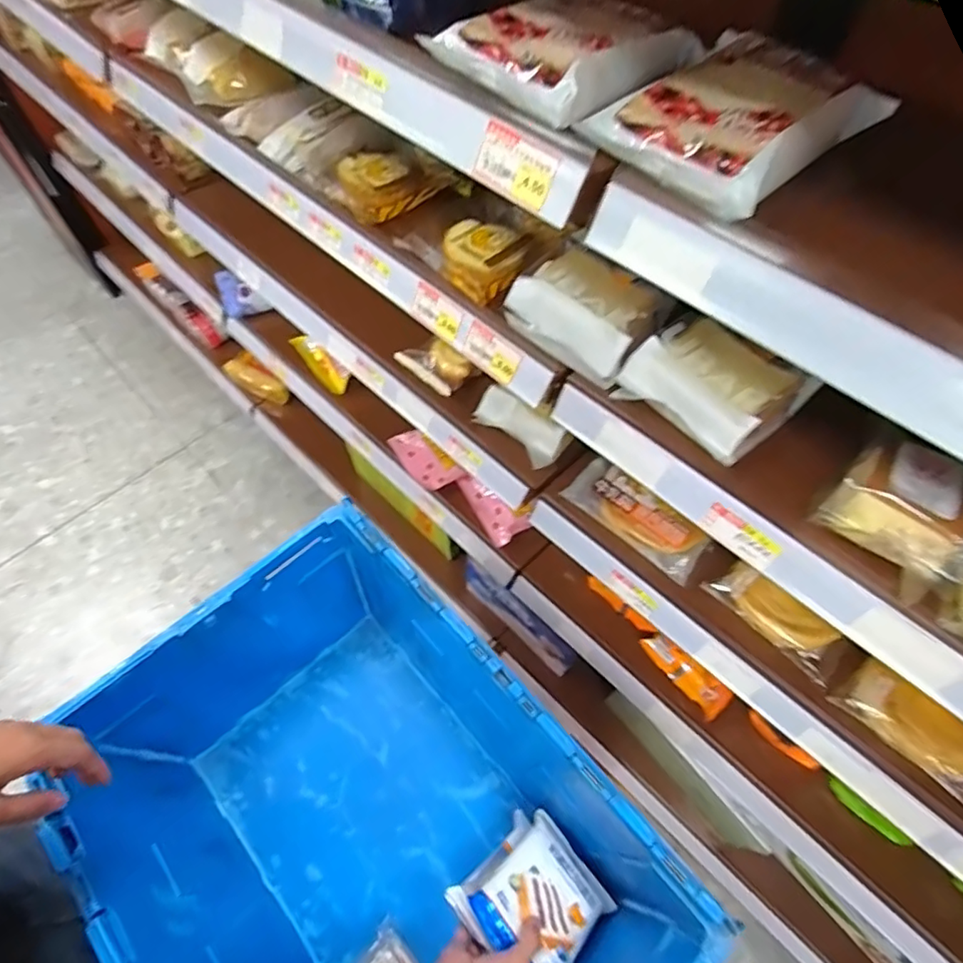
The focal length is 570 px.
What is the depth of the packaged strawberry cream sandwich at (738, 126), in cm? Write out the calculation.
Endpoints: (575, 130), (899, 103)
Physical size ~ 22.0 cm
Apparent size = sqrt((899 - 575)**2 + (130 - 103)**2) = 325 px
Distance from the camera = focal length * physical size / apparent size = 570 * 22.0 / 325 = 38.6 cm
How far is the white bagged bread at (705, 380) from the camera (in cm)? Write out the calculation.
Endpoints: (644, 341), (780, 427)
Physical size ~ 14.6 cm
Apparent size = sqrt((780 - 644)**2 + (427 - 341)**2) = 161 px
Distance from the camera = focal length * physical size / apparent size = 570 * 14.6 / 161 = 51.7 cm
